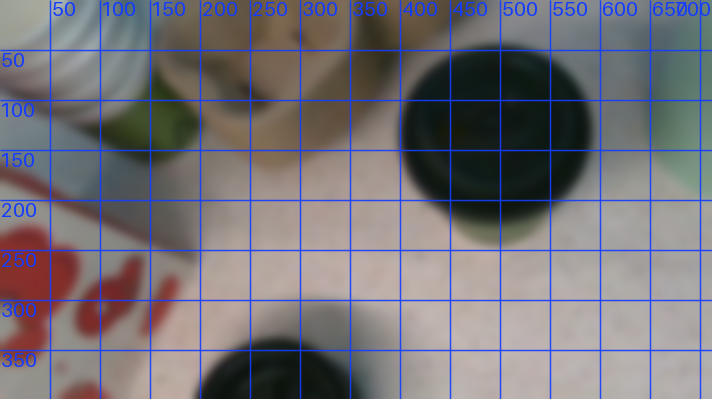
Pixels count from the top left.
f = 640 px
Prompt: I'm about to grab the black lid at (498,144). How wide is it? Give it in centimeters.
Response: 8.8

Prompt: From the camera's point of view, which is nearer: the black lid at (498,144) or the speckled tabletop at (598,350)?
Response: black lid

